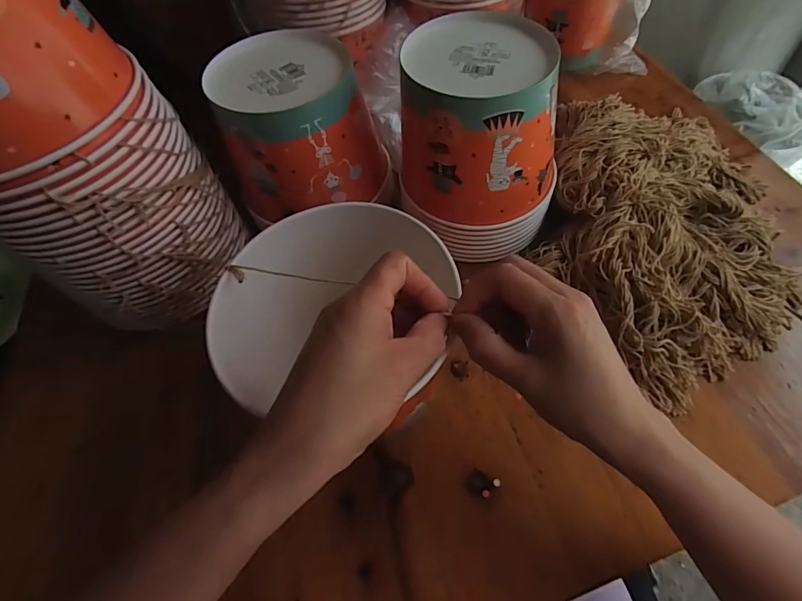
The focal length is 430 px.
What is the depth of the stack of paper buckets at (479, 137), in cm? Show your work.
Edge pixels: (478, 11), (478, 263)
Real span: about 24.2 cm
Apparent span = 263 - 11 = 252 px
Distance = focal length * real span / apparent span = 430 * 24.2 / 252 = 41.3 cm
